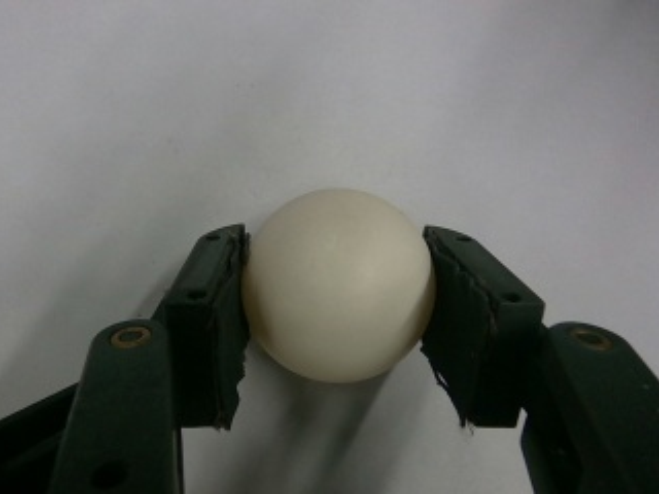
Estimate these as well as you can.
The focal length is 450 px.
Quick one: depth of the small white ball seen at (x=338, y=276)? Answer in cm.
6.9 centimeters, roughly.

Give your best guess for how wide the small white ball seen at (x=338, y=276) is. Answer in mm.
About 33 millimeters, judging by the image.

